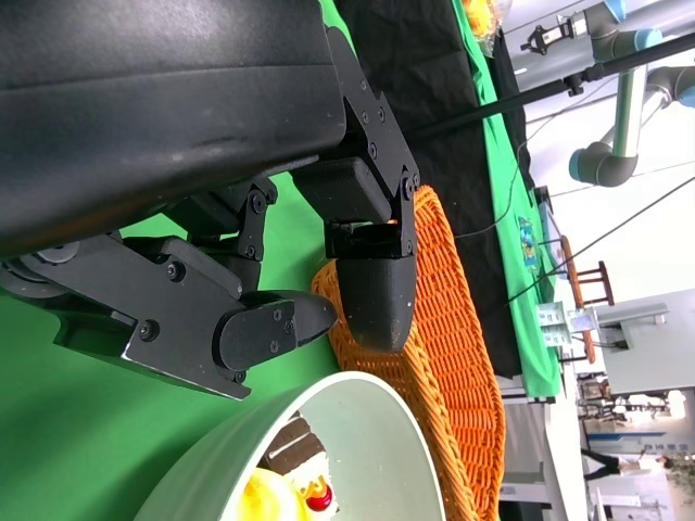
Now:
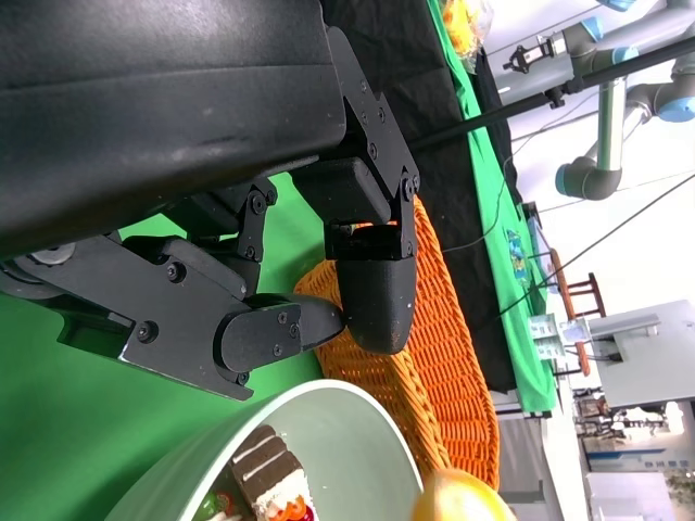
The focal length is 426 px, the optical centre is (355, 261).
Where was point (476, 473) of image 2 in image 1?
[482, 460]
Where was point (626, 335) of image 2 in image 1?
[632, 323]
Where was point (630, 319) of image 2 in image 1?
[638, 307]
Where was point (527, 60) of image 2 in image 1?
[545, 41]
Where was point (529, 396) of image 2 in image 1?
[534, 382]
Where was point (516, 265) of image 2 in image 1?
[526, 252]
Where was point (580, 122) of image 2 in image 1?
[597, 104]
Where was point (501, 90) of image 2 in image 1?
[517, 71]
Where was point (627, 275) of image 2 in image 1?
[637, 262]
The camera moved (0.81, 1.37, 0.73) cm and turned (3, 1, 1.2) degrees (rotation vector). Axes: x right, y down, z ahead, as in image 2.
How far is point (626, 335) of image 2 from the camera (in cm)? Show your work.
In image 1: (632, 323)
Lens distortion: small
With the camera's turn undone = (632, 323) rotated by (-3, -1, -1.2) degrees = (625, 339)
Disparity in y = 339 - 335 = 4 px, too small to triangulate
Estimated depth ≈ 139.8 cm
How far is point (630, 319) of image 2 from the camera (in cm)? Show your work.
In image 1: (638, 307)
Lens distortion: small
With the camera's turn undone = (638, 307) rotated by (-3, -1, -1.2) degrees = (630, 323)
Disparity in y = 323 - 319 = 4 px, too small to triangulate
Estimated depth ≈ 146.9 cm
